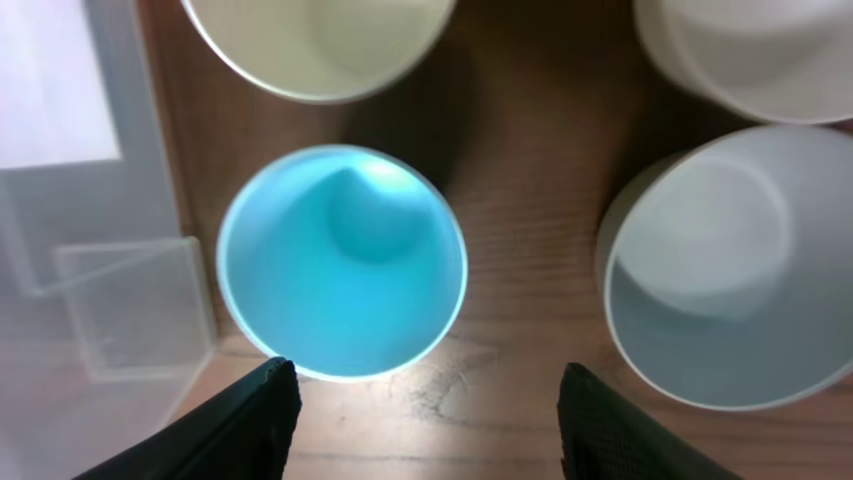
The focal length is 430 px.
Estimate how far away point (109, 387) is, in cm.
23.8
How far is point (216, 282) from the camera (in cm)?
22.4
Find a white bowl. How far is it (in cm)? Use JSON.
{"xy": [727, 231], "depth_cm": 20.8}
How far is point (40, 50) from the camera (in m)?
0.19
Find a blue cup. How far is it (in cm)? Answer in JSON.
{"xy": [341, 259], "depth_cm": 20.8}
